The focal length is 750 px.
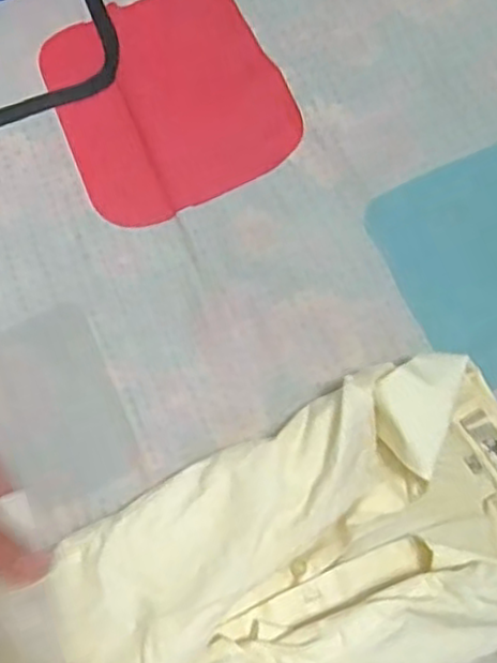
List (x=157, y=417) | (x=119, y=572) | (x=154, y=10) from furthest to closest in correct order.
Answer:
(x=154, y=10) > (x=157, y=417) > (x=119, y=572)

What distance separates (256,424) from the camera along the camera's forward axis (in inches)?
21.61

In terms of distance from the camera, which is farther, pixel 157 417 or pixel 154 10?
pixel 154 10

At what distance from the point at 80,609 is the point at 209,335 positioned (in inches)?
8.01

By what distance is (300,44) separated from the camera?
652mm

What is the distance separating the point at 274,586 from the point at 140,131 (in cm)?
35.8

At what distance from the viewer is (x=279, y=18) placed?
65.7 cm

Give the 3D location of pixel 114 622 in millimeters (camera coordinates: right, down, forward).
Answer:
(-83, 173, 467)

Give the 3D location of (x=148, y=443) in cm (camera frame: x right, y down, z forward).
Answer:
(-7.1, 7.6, 52.4)

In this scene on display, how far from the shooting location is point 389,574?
20.80 inches

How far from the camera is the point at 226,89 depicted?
62.4 centimetres

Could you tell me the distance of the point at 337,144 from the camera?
0.625m

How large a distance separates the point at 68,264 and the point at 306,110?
0.804 feet

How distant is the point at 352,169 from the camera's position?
0.617 metres

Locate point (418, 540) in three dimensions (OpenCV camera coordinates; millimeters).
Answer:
(112, 139, 544)

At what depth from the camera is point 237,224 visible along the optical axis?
59.2 centimetres

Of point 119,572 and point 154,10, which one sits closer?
point 119,572

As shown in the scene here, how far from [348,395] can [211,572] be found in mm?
143

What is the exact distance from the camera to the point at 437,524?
21.65 inches

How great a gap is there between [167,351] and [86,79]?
0.805ft

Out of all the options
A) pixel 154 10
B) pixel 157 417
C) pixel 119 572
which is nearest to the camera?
pixel 119 572
